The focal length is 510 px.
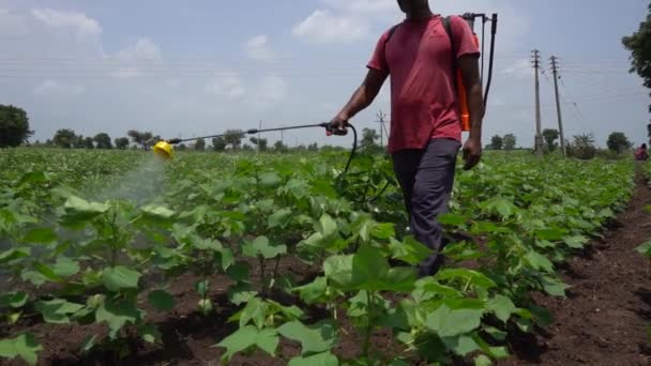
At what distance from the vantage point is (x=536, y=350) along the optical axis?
2611 mm

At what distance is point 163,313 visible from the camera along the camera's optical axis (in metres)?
2.97

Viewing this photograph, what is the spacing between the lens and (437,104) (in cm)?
290

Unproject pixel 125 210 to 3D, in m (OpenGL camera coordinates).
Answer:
(-0.84, -0.12, -2.15)

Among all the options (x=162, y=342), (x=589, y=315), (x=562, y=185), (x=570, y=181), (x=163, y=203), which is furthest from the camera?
(x=570, y=181)

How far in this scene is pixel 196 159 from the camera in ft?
61.3

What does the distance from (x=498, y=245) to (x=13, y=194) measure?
2.82m

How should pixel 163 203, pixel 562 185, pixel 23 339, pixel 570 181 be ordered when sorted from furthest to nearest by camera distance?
pixel 570 181
pixel 562 185
pixel 163 203
pixel 23 339

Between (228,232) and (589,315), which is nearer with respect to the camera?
(228,232)

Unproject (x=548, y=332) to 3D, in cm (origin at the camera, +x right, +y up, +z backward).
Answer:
(126, -84, -286)

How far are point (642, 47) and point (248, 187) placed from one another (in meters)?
37.7

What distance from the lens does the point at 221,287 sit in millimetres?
3441

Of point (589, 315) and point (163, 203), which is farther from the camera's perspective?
point (163, 203)

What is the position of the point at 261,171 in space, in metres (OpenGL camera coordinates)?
(-0.41, 0.07, -3.23)

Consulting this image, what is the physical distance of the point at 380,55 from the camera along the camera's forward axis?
3.36 m

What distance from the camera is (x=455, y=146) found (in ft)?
9.42

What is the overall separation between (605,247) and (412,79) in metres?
3.78

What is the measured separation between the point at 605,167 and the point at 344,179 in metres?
13.5

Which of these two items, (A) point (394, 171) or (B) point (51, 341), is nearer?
(B) point (51, 341)

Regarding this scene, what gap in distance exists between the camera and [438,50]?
2.87m

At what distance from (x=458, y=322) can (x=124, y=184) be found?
5.18 metres

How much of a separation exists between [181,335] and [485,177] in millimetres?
4608

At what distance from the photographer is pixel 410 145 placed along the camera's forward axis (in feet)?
9.64
